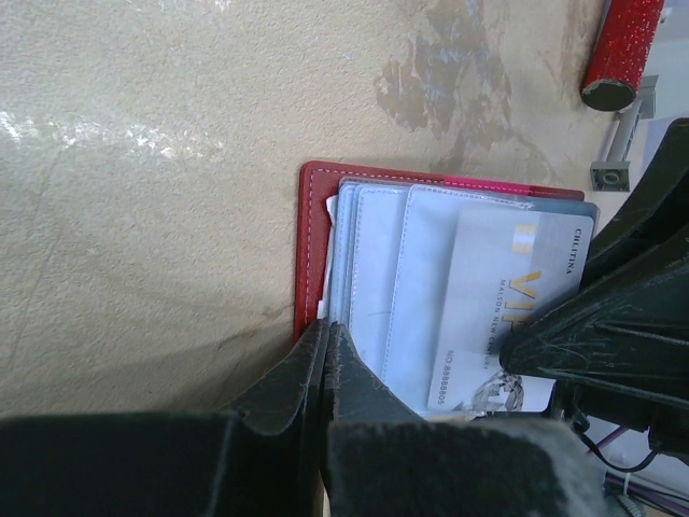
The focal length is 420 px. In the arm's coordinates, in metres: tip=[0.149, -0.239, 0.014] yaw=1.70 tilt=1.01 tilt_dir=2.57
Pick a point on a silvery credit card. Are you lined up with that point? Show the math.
Silvery credit card: pixel (518, 259)
Going straight down, the gripper lands at: (315, 327)
Error right in the picture ≈ 0.057 m
Error up in the picture ≈ 0.025 m
Picture right, in the arm's axes = (cos(yaw), sin(yaw)) = (cos(1.70), sin(1.70)) = (-0.129, 0.992)
Picture up, in the arm's axes = (-sin(yaw), cos(yaw)) = (-0.992, -0.129)
Move = error right × picture right + error up × picture up = 0.057 × (-0.129, 0.992) + 0.025 × (-0.992, -0.129) = (-0.032, 0.053) m
Target = tip + move = (0.149, -0.239) + (-0.032, 0.053) = (0.117, -0.186) m
Length of the move = √((-0.032)² + 0.053²) = 0.062 m
Lined up (within 0.02 m)? 0.062 ≥ 0.02, so no
